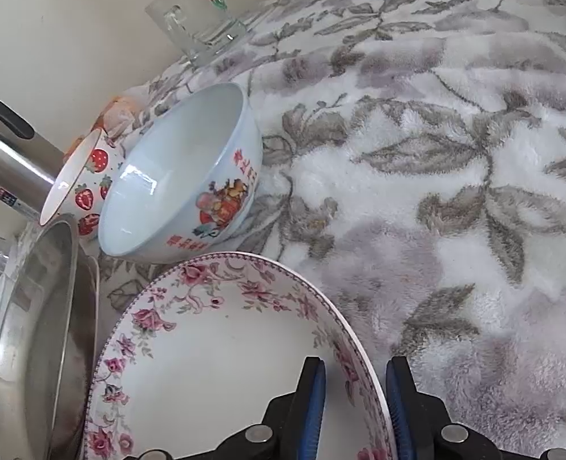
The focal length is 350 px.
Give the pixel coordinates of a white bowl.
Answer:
(186, 176)

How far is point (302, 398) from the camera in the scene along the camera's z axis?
0.302 ft

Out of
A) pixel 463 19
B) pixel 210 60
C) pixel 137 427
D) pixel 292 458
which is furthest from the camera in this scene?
pixel 210 60

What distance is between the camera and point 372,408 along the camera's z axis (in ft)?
0.31

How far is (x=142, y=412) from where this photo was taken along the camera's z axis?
170mm

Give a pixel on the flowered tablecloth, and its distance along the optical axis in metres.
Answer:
[546, 273], 0.099 metres

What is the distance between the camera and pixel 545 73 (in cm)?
13.6

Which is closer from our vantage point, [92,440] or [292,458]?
[292,458]

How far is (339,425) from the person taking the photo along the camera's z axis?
0.11m

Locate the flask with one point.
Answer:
(1, 158)

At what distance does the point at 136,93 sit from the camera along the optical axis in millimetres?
457

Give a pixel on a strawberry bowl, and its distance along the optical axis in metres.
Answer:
(87,184), 0.281 metres

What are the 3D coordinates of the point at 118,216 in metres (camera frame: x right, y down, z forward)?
(-0.105, -0.011, 0.207)

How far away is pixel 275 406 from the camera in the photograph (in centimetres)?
9.4

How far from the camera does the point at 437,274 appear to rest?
0.12 m

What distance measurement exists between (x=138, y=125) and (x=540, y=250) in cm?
43.5

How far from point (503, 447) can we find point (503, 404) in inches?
0.59

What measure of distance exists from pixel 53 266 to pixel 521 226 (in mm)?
350

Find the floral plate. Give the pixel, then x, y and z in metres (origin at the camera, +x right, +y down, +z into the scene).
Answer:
(221, 352), at (-0.032, 0.058, 0.161)

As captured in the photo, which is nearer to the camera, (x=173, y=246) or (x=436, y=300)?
(x=436, y=300)

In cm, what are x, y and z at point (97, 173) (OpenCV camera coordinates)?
(-17.2, -5.6, 28.8)

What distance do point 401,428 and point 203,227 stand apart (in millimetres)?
118
